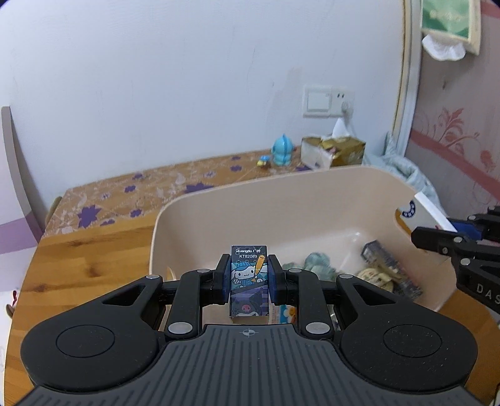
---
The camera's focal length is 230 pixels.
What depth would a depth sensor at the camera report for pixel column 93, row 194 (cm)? 46.7 cm
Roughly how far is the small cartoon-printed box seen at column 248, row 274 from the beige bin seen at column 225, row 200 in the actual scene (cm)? 13.6 cm
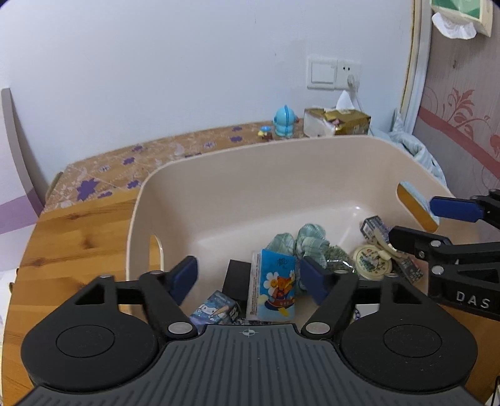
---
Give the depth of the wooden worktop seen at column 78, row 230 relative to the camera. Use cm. 31.7 cm
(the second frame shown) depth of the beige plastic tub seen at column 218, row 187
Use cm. 26.0 cm
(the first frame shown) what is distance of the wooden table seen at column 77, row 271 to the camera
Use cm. 28.9 cm
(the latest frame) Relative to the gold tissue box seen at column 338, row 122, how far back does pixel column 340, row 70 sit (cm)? 8.7 cm
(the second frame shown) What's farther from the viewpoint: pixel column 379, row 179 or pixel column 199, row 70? pixel column 199, row 70
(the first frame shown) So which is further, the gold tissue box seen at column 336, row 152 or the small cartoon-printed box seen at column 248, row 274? the gold tissue box
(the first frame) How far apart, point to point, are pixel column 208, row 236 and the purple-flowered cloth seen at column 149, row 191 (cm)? 26.3 cm
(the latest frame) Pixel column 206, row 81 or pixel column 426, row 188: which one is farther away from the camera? pixel column 206, row 81
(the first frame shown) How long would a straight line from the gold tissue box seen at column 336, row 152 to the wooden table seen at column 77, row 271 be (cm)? 54.3 cm
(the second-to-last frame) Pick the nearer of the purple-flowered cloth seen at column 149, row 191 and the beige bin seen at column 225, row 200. the beige bin
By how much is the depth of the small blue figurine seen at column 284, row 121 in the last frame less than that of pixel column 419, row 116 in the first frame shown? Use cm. 10.6 cm
